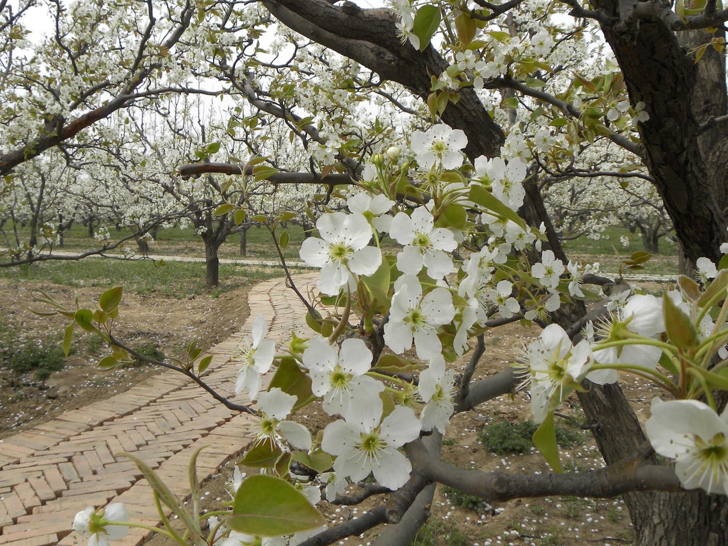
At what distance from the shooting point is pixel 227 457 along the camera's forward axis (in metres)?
2.98

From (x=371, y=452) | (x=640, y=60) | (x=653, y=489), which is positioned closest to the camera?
(x=653, y=489)

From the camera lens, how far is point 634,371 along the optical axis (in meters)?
0.46

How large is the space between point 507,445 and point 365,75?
3441 mm

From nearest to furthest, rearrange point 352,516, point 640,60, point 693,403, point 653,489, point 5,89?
point 693,403 → point 653,489 → point 640,60 → point 352,516 → point 5,89

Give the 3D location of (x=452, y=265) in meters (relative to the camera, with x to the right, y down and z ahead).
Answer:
(0.13, -0.01, 0.66)

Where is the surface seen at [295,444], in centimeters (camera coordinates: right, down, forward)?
(-10, 24, 64)

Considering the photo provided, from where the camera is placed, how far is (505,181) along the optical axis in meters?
0.87

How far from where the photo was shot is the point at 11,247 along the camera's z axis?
16.4 feet

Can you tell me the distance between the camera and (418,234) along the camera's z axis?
0.67 m

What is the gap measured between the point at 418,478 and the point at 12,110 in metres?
5.75

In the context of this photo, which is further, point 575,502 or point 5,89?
point 5,89

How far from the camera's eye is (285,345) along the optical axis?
0.65 meters

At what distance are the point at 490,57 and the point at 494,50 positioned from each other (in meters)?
0.03

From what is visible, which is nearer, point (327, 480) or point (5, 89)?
point (327, 480)

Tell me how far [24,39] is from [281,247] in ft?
18.5

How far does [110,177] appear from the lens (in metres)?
13.3

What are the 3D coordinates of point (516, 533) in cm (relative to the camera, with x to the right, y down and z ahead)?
(89, 151, 258)

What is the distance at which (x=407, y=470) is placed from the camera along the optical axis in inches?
24.4

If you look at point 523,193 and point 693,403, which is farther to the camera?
point 523,193

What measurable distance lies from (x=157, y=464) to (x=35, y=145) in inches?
123

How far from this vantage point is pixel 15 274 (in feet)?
34.0

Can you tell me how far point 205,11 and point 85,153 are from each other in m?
4.37
